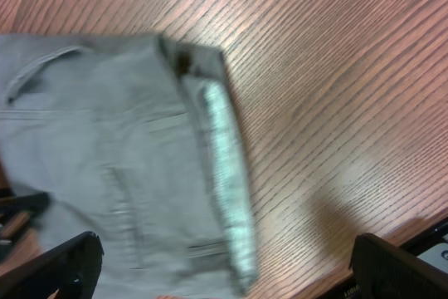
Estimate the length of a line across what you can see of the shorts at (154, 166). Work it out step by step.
True size: about 29.4 cm
Endpoints: (2, 166), (246, 166)
Apparent size = 246 - 2 = 244 px
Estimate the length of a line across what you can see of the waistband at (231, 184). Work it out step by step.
True size: about 3.7 cm
Endpoints: (214, 187), (247, 183)
Apparent size = sqrt((247 - 214)^2 + (187 - 183)^2) = 33 px
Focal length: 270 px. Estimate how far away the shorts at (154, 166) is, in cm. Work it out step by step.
Depth = focal length * true size / apparent size = 270 * 29.4 / 244 = 32.5 cm
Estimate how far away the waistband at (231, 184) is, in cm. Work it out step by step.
Depth = focal length * true size / apparent size = 270 * 3.7 / 33 = 30.3 cm
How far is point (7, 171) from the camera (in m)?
0.32
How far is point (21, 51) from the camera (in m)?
0.29
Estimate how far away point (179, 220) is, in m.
0.31
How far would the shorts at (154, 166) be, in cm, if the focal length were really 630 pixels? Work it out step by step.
Depth = focal length * true size / apparent size = 630 * 29.4 / 244 = 75.9 cm
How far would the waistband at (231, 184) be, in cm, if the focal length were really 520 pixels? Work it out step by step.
Depth = focal length * true size / apparent size = 520 * 3.7 / 33 = 58.3 cm
